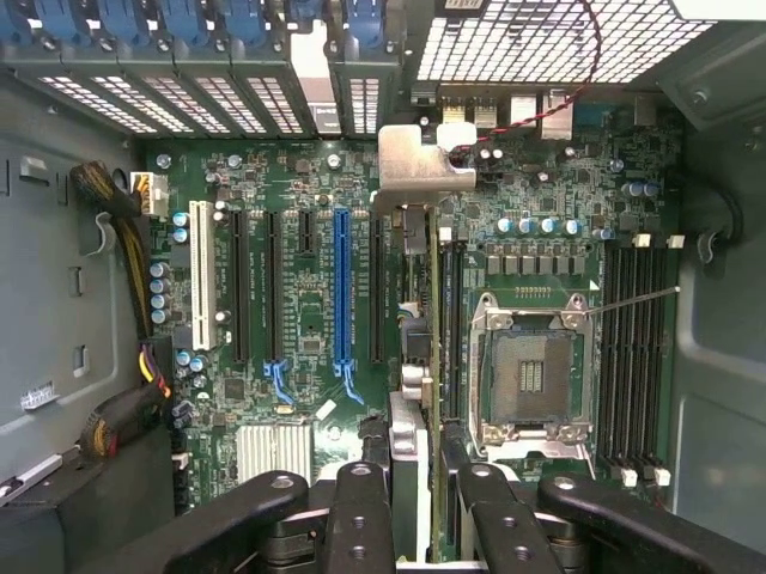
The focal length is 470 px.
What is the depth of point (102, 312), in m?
0.24
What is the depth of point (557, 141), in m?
0.28
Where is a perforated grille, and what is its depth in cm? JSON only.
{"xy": [528, 41], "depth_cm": 19.6}
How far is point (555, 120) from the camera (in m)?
0.25
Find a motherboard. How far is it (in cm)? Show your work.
Location: (293, 289)
Endpoints: (155, 324), (667, 286)
Apparent size = √((667 - 155)² + (324 - 286)²) = 513 px
Physical size ≈ 31.1 cm
Distance = focal length · physical size / apparent size = 470 · 31.1 / 513 = 28.5 cm
